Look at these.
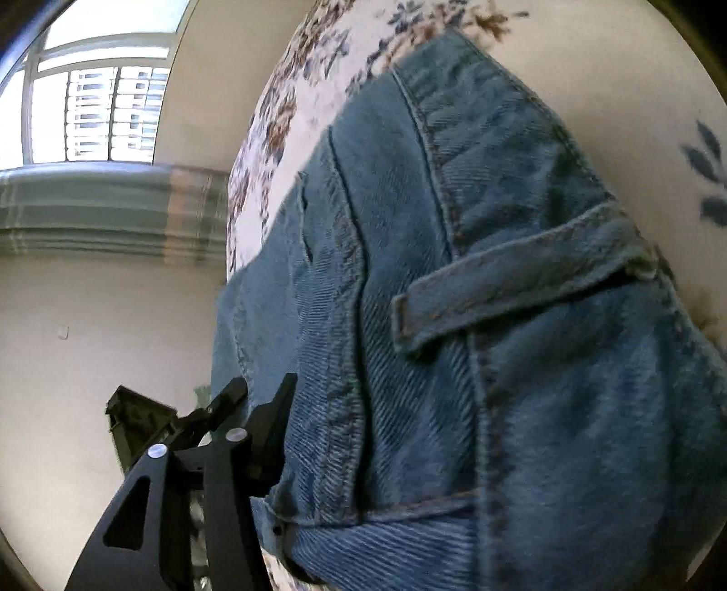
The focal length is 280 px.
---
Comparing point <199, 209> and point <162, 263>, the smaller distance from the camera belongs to point <199, 209>.
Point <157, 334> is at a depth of 1.35 m.
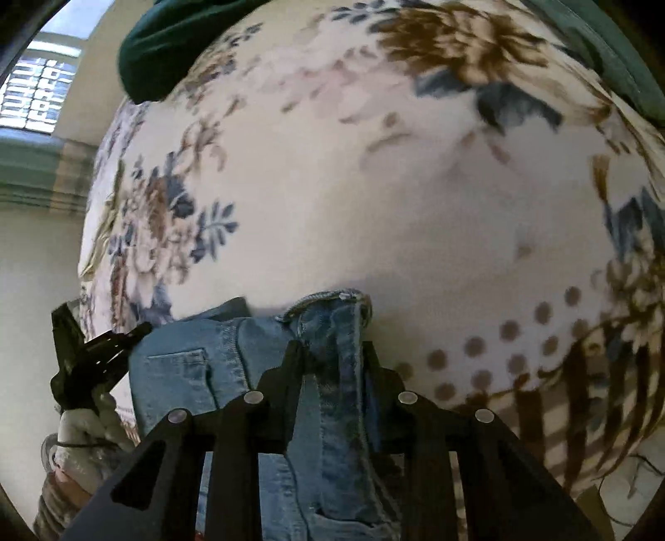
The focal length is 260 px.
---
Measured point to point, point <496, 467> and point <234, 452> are 0.06 m apart.
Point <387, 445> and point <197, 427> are 0.06 m apart.
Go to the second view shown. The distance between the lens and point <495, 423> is 0.05 m.
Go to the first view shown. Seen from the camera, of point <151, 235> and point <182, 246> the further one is point <182, 246>.
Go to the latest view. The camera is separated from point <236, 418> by 0.06 m.
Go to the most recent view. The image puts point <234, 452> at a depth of 0.05 m.
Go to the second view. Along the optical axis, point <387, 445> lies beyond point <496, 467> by 0.02 m.
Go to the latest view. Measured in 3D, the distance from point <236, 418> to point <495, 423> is 0.08 m.
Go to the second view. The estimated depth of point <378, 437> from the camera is 0.06 m.
